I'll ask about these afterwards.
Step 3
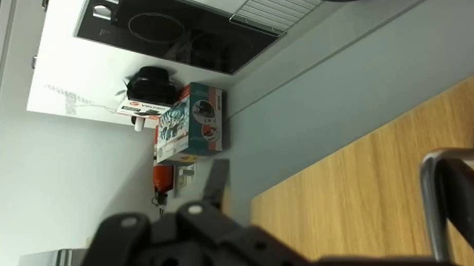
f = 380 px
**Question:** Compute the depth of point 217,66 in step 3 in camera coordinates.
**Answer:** I'd say 124.7 centimetres.

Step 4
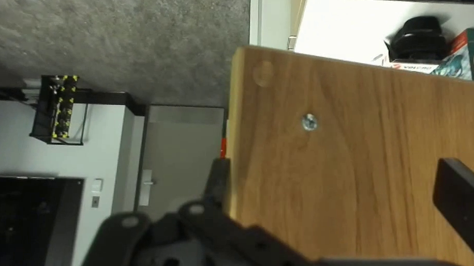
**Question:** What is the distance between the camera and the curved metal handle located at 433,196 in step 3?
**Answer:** 15.3 centimetres.

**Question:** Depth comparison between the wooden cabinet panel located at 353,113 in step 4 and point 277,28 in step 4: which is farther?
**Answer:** That would be point 277,28 in step 4.

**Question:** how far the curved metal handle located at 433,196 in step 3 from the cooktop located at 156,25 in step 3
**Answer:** Close to 96.1 centimetres.

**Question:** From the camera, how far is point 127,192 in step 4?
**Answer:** I'd say 451.0 centimetres.

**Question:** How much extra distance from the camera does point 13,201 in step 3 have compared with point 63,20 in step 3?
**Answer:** Something like 55.3 centimetres.

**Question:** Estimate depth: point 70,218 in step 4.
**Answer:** Its depth is about 395.9 centimetres.

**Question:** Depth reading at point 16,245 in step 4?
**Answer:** It's 382.6 centimetres away.

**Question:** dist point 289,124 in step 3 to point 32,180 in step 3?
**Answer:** Looks like 113.3 centimetres.

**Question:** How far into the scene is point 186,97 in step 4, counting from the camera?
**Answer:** Around 428.9 centimetres.

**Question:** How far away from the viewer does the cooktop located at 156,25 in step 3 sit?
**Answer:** Looks like 101.3 centimetres.

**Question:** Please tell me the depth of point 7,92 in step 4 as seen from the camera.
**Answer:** Roughly 406.4 centimetres.

